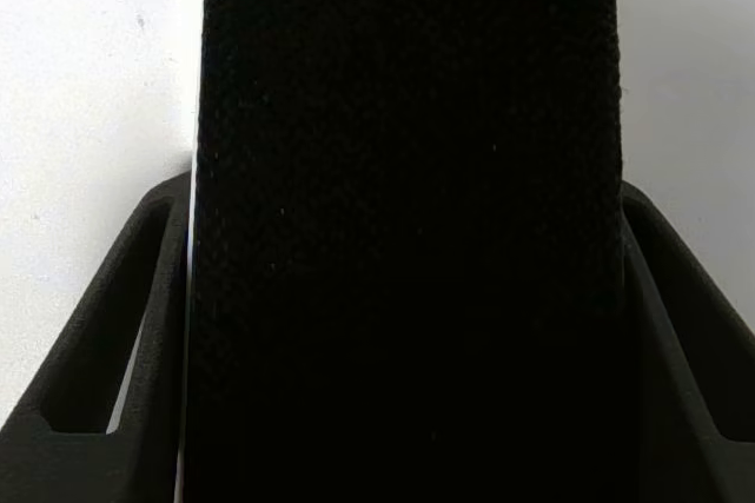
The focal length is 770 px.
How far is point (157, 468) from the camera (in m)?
0.086
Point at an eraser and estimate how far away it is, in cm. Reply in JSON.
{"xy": [408, 158], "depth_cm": 9.8}
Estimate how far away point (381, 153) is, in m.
0.098
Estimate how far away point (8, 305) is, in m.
0.129
